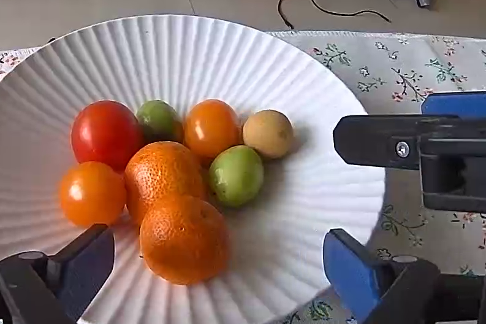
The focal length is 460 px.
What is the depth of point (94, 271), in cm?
13.0
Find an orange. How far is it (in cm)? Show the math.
Pixel: (182, 231)
Edge pixels: (184, 195), (184, 285)
Apparent size = 285 − 195 = 90 px
Actual size ≈ 3.4 cm
Distance = focal length × actual size ÷ apparent size = 460 × 3.4 ÷ 90 = 17.4 cm
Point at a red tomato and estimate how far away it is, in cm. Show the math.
Pixel: (108, 134)
Edge pixels: (72, 126), (142, 142)
Apparent size = √((142 − 72)² + (142 − 126)²) = 72 px
Actual size ≈ 3.5 cm
Distance = focal length × actual size ÷ apparent size = 460 × 3.5 ÷ 72 = 22.4 cm
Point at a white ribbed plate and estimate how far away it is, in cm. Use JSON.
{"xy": [182, 60], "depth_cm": 28.0}
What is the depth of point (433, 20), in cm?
114.6
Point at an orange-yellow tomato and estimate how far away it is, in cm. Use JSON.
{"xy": [91, 190], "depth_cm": 18.3}
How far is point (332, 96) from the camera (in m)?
0.252
